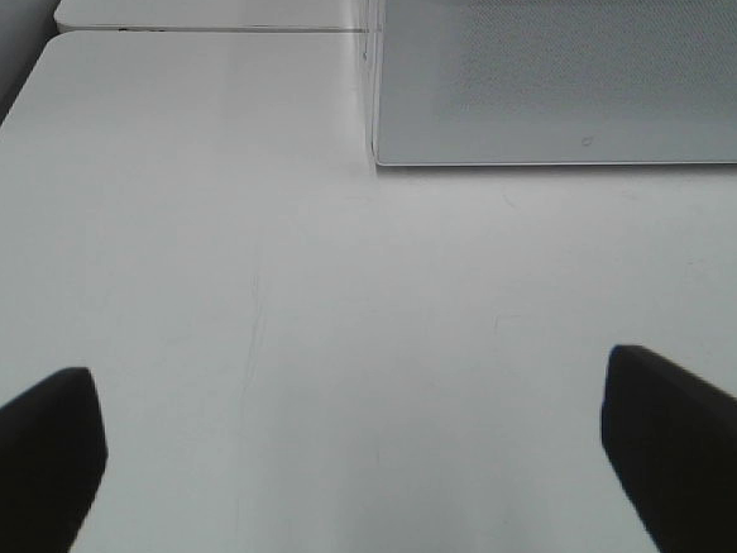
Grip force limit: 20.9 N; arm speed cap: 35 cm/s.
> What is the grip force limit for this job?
20.9 N
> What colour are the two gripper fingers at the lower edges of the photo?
Black
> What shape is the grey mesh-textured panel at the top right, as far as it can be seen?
Rectangular
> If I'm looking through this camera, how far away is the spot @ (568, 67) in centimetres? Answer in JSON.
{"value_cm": 44.6}
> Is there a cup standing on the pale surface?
No, there is no cup on the surface.
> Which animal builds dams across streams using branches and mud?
Beavers build dams across streams using branches and mud.
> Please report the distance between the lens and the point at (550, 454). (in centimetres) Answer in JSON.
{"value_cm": 37.5}
